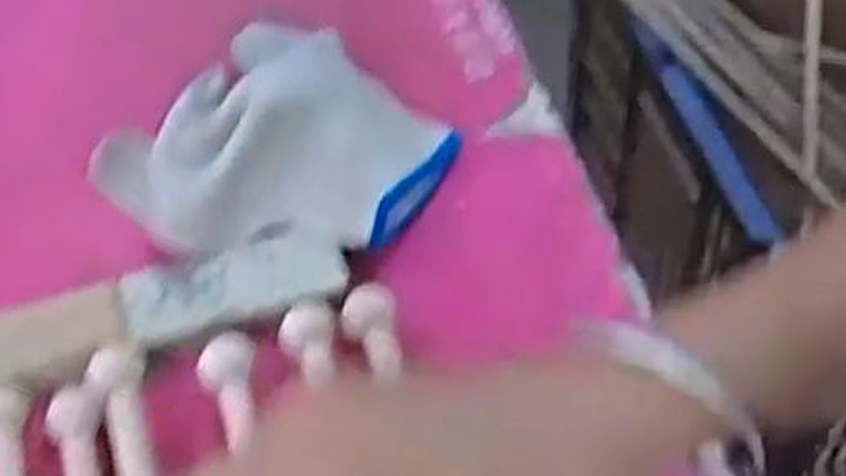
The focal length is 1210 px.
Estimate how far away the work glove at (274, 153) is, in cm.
48.2
